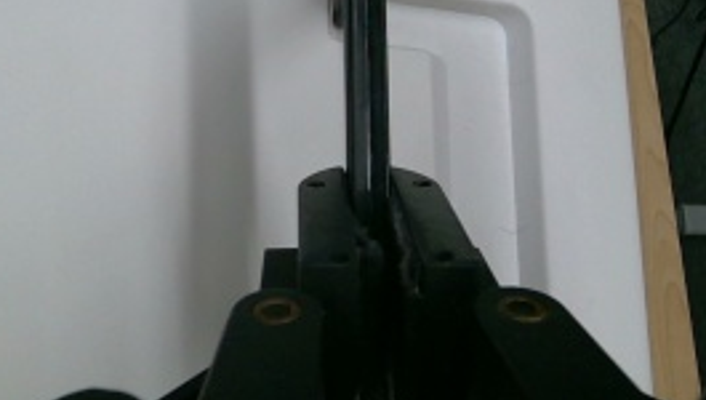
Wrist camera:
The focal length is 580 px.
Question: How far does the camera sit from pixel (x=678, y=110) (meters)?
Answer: 1.348 meters

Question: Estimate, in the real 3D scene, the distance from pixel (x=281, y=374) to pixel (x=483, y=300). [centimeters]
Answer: 2.8 centimeters

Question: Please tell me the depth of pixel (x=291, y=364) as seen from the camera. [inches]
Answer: 2.5 inches

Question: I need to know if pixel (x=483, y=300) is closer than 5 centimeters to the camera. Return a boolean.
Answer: false

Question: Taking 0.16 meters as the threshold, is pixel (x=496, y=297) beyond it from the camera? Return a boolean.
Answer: false

